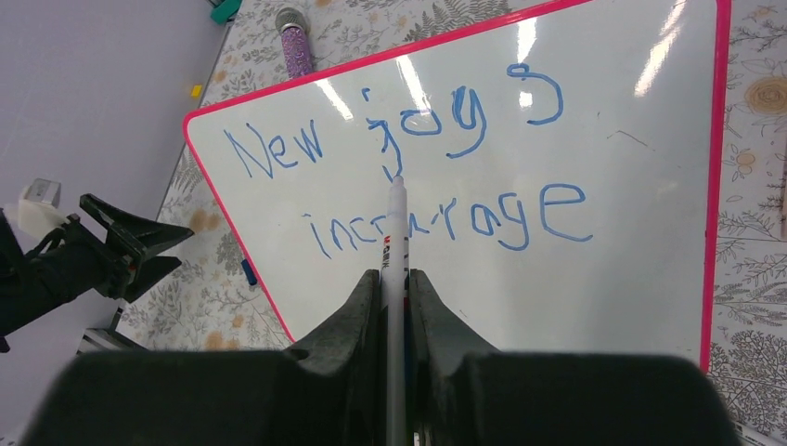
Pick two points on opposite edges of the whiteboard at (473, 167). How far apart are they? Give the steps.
Actual span ≈ 42.4 cm
Edges: (192, 151), (718, 182)
Span in the image = √((718 − 192)² + (182 − 151)²) = 527 px
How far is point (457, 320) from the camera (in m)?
0.091
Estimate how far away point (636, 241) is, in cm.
27.4
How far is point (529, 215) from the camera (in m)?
0.293
